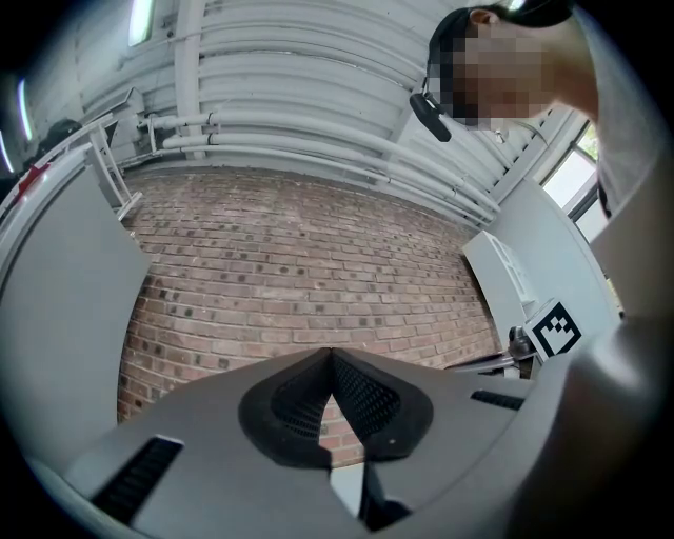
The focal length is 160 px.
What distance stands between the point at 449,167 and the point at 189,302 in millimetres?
2682

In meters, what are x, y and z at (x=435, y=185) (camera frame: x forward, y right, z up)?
(1.351, 1.011, 0.851)

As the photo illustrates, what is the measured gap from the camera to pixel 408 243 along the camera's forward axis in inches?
44.11

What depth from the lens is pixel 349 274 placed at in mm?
817

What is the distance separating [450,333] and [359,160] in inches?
55.69

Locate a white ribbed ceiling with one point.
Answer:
(295, 85)

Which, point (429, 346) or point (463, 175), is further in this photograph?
point (463, 175)

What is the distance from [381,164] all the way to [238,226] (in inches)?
47.80

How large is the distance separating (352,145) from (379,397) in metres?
1.858

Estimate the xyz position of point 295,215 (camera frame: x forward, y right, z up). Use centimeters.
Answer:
(94.4, -25.3, 33.7)

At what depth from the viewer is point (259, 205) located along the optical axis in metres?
0.911

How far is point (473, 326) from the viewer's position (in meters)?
0.880

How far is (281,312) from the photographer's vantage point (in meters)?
0.622

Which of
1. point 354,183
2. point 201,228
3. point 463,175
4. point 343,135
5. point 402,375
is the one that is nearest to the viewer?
point 402,375

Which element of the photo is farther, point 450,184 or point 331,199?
point 450,184

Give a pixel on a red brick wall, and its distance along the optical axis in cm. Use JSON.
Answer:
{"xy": [305, 274], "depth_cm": 74.7}

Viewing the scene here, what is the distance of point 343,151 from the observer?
3.542 feet

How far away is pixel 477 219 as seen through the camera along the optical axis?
1.759 m

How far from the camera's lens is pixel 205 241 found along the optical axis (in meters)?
0.679

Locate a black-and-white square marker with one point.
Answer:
[556, 328]
